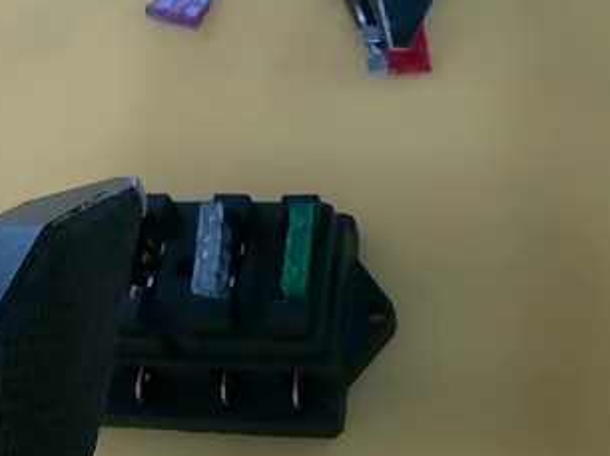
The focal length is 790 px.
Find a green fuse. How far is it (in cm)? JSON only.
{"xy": [300, 245], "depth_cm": 15.9}
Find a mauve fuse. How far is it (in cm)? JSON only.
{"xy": [184, 8], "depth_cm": 24.6}
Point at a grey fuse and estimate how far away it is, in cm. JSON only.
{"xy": [216, 249], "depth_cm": 15.9}
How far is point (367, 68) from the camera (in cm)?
22.8
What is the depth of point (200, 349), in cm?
15.6
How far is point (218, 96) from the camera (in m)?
0.23
